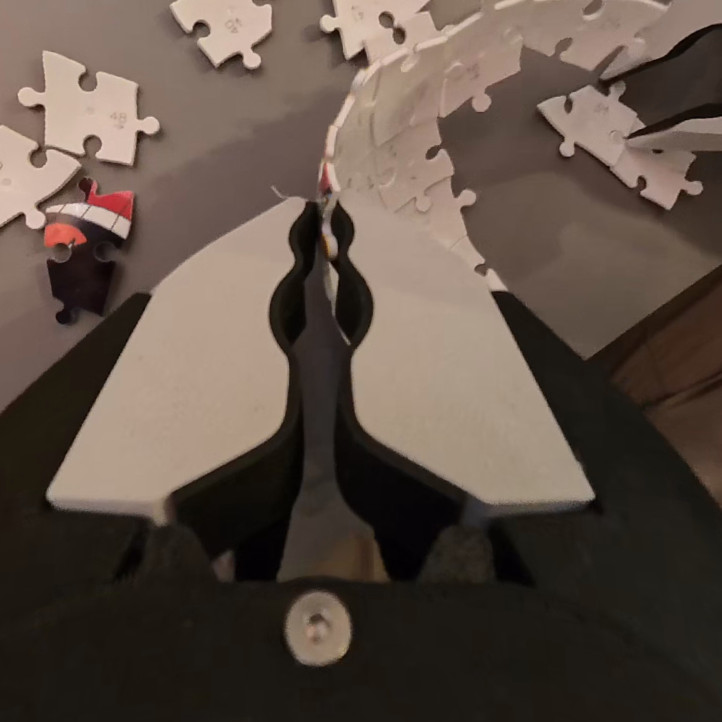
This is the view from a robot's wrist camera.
1. When you look at this picture and think about how far things are from the camera, which would you say is nearer, the point at <43, 413> or the curved puzzle shell at <418, 113>?
A) the curved puzzle shell at <418, 113>
B) the point at <43, 413>
B) the point at <43, 413>
2. When you look at this picture and think about how far things are from the camera, which would you say is nearer, the point at <371, 374> or the point at <556, 126>?
A) the point at <371, 374>
B) the point at <556, 126>
A) the point at <371, 374>
3. When you look at this picture and think about how far things are from the camera, which would you say is nearer, the point at <67, 332> or the point at <664, 255>?
A) the point at <664, 255>
B) the point at <67, 332>
B) the point at <67, 332>
4. When you look at this picture and think about how far things are from the camera, which would you say is nearer, the point at <534, 325> or the point at <240, 577>?
A) the point at <534, 325>
B) the point at <240, 577>
A) the point at <534, 325>
5. I want to know how far the point at <664, 255> is from the curved puzzle shell at <418, 113>.
A) 25 centimeters
B) 13 centimeters
B) 13 centimeters
